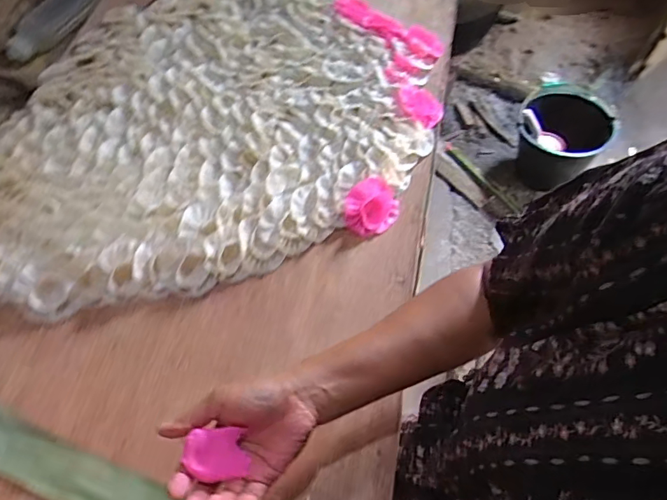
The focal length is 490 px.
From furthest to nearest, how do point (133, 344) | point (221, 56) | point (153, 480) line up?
point (221, 56) > point (133, 344) > point (153, 480)

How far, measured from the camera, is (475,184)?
1.829m

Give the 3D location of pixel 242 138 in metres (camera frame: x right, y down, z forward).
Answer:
(-0.128, -0.158, 0.695)

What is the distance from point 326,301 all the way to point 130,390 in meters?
0.243

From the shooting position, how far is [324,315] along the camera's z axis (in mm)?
596

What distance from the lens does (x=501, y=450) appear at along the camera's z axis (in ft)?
1.029

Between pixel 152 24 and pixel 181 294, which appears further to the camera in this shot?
pixel 152 24

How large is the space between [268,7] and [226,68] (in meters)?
0.150

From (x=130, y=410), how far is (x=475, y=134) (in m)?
1.744

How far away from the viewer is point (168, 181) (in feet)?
2.147

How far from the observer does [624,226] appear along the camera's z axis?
272 mm

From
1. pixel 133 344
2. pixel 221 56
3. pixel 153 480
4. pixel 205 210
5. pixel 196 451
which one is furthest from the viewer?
pixel 221 56

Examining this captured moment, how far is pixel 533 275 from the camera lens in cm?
36.6

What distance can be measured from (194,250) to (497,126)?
1.686 m

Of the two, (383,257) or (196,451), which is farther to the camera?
(383,257)

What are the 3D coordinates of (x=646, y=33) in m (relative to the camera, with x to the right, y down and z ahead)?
(1.363, -0.944, 2.141)

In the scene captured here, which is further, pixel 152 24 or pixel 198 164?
pixel 152 24

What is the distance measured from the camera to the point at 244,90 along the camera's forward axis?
761 mm

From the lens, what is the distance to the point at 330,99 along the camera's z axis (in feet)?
2.427

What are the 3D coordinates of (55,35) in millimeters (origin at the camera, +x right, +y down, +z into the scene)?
(-571, -439, 1008)

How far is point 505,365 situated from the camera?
352mm

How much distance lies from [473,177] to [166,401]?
154.3 centimetres

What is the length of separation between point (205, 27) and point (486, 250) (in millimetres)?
1228
